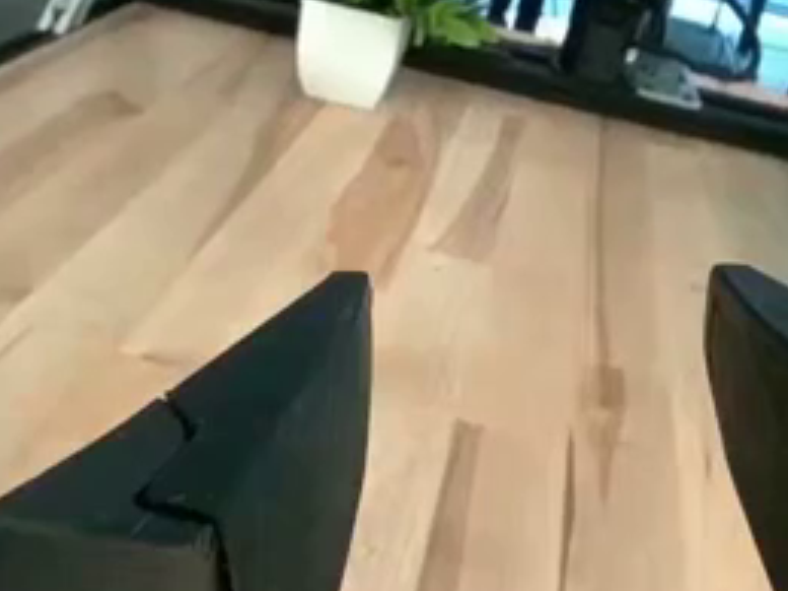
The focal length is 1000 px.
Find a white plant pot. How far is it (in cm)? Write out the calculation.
Location: (354, 41)
Edge pixels: (297, 43), (398, 68)
Apparent size = √((398 − 297)² + (68 − 43)²) = 104 px
Physical size ≈ 6.8 cm
Depth = focal length × physical size ÷ apparent size = 1000 × 6.8 ÷ 104 = 65.4 cm
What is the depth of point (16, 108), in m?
0.55
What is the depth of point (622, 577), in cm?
32.5
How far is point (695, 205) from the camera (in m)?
0.63
